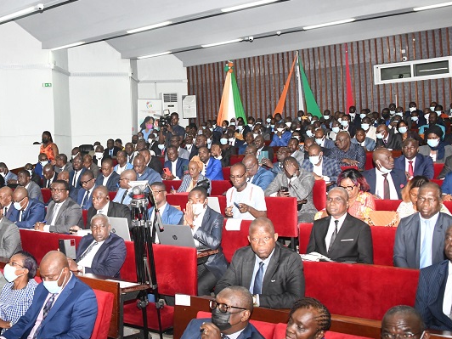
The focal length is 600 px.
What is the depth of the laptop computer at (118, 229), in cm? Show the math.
Opposite edges: (125, 217), (125, 240)
Actual size: about 21.3 cm
Apparent size = 240 - 217 = 23 px
Depth = focal length * actual size / apparent size = 600 * 21.3 / 23 = 555.7 cm
